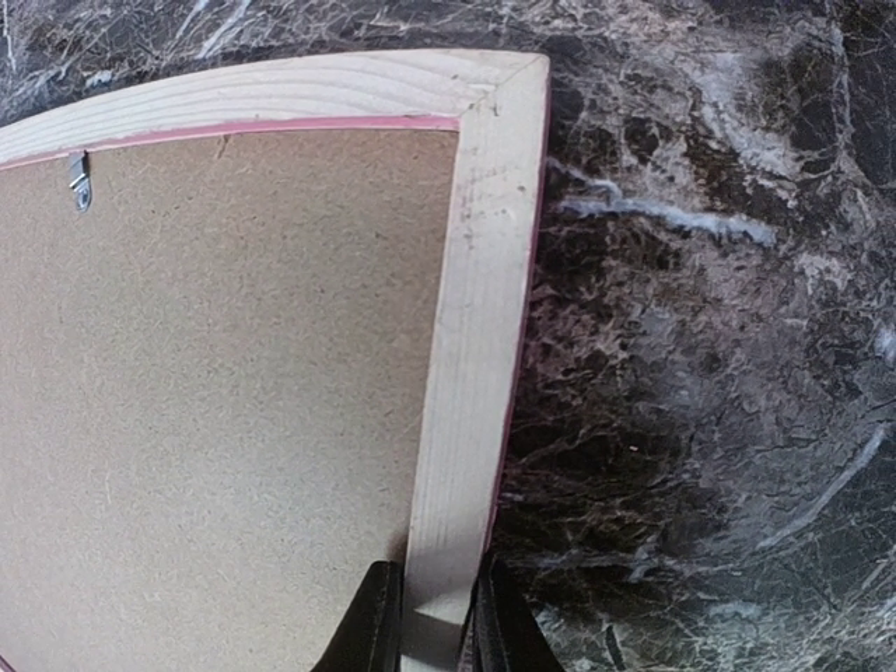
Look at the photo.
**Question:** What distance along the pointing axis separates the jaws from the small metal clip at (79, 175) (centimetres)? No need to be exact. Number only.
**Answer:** 6

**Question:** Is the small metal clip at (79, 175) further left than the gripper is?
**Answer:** Yes.

